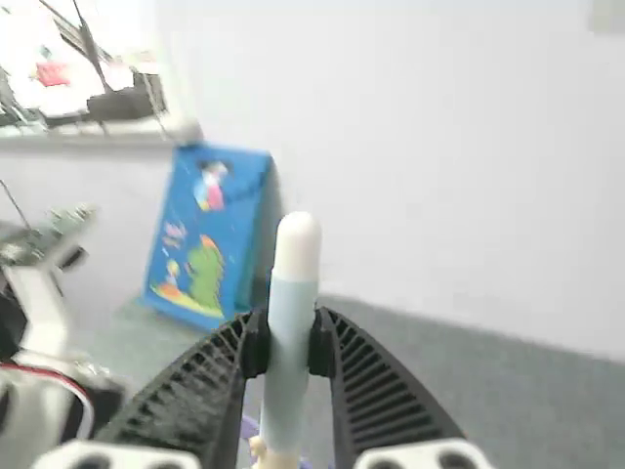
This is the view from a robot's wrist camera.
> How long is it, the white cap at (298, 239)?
Estimated 1.9 centimetres.
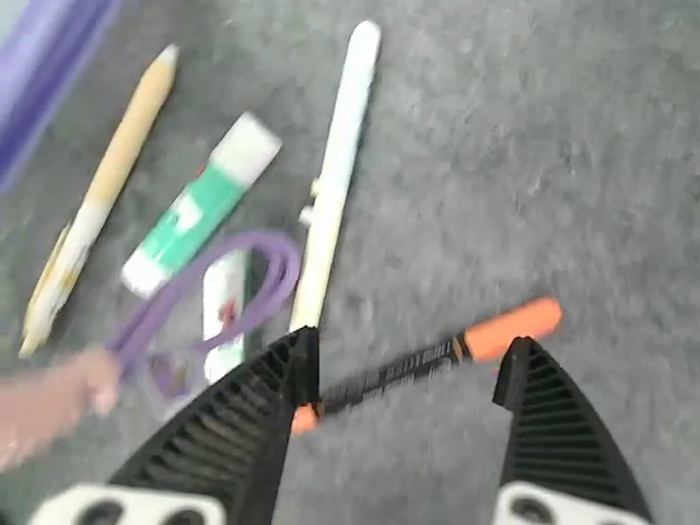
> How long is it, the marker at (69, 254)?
Estimated 15.5 centimetres.
